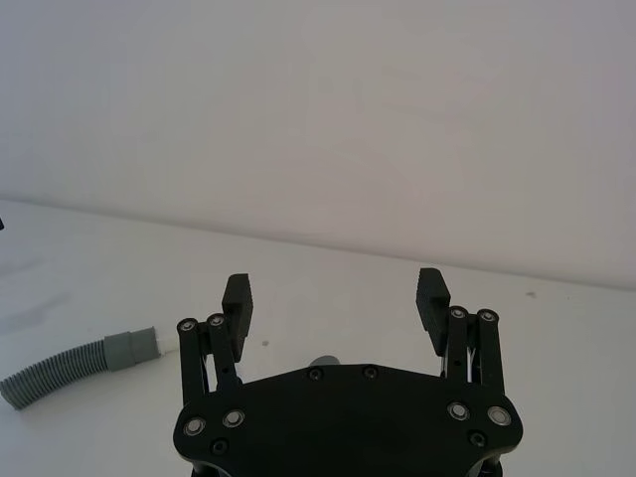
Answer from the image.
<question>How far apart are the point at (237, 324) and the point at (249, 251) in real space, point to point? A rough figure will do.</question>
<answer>About 324 millimetres</answer>
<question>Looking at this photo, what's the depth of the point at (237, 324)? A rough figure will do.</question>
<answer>About 152 millimetres</answer>
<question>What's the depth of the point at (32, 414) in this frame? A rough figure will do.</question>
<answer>About 270 millimetres</answer>
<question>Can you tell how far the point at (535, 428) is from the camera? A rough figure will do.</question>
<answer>About 271 millimetres</answer>
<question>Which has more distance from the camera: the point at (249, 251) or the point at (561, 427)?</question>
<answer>The point at (249, 251)</answer>
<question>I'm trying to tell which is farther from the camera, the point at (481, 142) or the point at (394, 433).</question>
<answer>The point at (481, 142)</answer>
